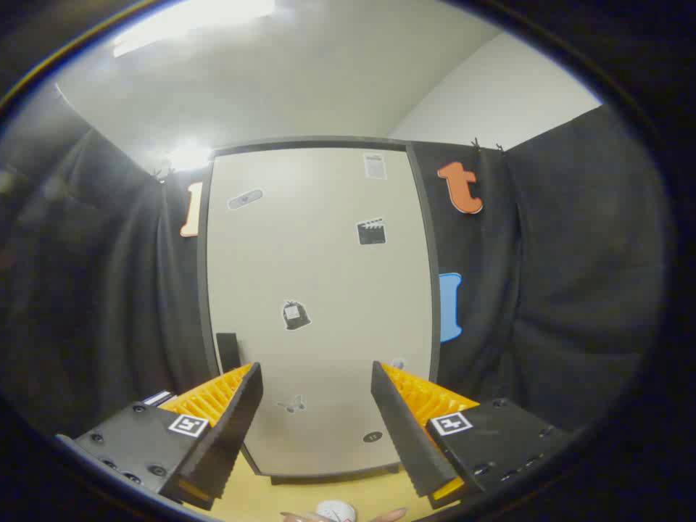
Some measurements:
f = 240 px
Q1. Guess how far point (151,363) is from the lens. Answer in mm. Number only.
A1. 655

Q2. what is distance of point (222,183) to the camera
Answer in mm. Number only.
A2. 311

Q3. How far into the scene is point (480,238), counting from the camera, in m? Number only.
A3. 0.978

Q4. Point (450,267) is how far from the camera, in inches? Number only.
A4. 38.8

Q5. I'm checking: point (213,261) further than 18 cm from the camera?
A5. yes

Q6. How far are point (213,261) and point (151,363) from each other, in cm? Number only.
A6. 88.3

